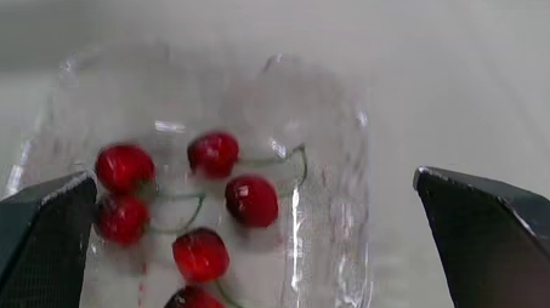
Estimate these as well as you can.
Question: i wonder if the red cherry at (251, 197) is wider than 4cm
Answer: Nope

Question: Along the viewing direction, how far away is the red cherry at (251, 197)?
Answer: About 26.6cm

